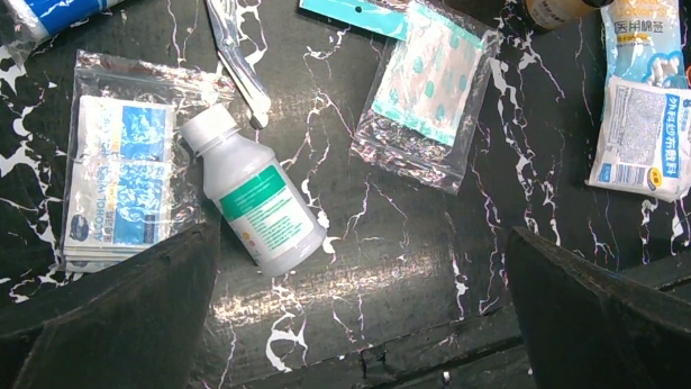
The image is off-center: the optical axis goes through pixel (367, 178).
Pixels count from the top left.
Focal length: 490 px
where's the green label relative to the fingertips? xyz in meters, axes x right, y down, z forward -0.061, -0.008, 0.116
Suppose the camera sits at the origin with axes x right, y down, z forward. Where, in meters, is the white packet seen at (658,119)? 0.245, -0.049, 0.405
